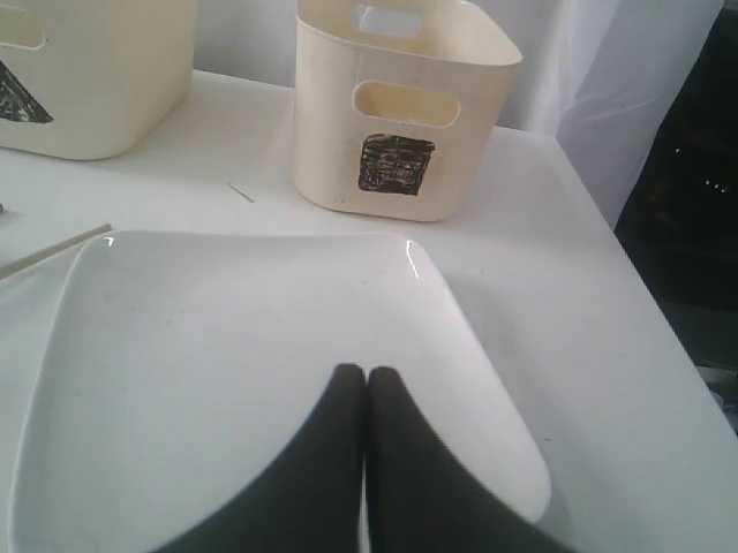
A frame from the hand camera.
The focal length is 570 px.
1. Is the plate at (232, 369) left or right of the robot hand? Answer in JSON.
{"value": "left"}
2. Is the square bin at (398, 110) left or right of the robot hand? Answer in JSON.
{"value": "right"}
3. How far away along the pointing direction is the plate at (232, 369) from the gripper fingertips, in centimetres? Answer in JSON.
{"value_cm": 18.8}
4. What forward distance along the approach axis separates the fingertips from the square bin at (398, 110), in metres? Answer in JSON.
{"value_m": 0.431}
